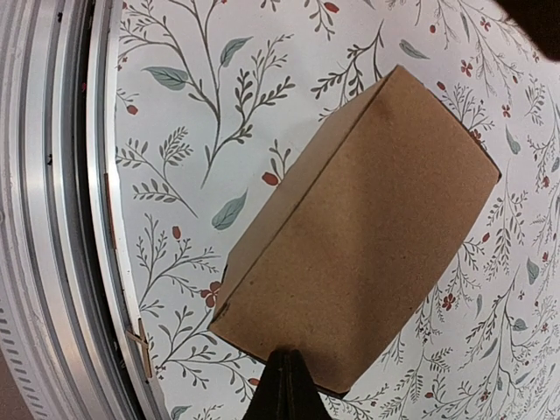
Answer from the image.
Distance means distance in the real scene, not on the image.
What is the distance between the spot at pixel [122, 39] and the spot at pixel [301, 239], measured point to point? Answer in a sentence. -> Taking depth into account, the spot at pixel [122, 39] and the spot at pixel [301, 239] are 191 mm apart.
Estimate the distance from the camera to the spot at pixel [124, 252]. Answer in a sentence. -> As far as I can tell, the spot at pixel [124, 252] is 200 mm from the camera.
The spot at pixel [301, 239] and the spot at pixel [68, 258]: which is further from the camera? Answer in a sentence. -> Of the spot at pixel [301, 239] and the spot at pixel [68, 258], the camera is farther from the spot at pixel [68, 258].
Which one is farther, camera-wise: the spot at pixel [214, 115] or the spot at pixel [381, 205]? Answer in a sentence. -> When the spot at pixel [214, 115] and the spot at pixel [381, 205] are compared by camera distance, the farther is the spot at pixel [214, 115].
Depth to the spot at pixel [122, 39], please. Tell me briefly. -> The depth of the spot at pixel [122, 39] is 167 mm.
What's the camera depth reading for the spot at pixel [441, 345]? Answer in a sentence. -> The camera is separated from the spot at pixel [441, 345] by 217 mm.
